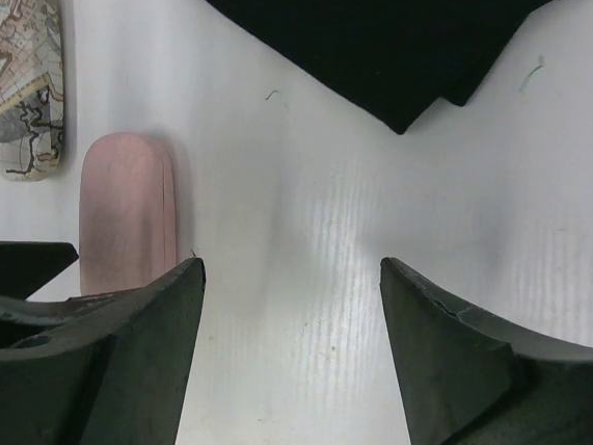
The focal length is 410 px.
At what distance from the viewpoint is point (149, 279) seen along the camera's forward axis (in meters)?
0.260

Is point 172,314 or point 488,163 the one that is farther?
point 488,163

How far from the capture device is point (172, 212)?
0.869 ft

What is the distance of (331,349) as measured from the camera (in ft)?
0.750

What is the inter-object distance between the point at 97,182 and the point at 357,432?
0.218 m

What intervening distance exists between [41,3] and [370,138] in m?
0.270

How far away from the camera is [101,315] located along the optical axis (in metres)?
0.091

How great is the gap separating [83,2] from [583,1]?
12.87 inches

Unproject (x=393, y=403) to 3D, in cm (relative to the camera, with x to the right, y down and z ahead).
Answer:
(5.1, 9.6, 21.5)

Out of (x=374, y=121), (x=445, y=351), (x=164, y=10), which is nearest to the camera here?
(x=445, y=351)

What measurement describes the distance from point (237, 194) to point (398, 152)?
101mm

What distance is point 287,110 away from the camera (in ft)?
0.774

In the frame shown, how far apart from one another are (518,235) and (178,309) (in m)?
0.155

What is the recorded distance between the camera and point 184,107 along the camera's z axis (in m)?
0.269

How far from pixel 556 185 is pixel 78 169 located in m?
0.319

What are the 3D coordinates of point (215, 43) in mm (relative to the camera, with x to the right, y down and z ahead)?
(-52, -114, 256)

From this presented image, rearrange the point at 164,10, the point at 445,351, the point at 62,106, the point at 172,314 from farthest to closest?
1. the point at 62,106
2. the point at 164,10
3. the point at 172,314
4. the point at 445,351

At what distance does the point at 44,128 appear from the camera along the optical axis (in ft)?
0.978

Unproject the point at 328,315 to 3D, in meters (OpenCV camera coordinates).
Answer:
(0.018, 0.052, 0.229)

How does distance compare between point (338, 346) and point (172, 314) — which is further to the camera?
point (338, 346)

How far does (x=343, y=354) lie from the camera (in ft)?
0.741

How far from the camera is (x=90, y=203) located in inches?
10.28

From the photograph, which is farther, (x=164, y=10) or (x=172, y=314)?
(x=164, y=10)
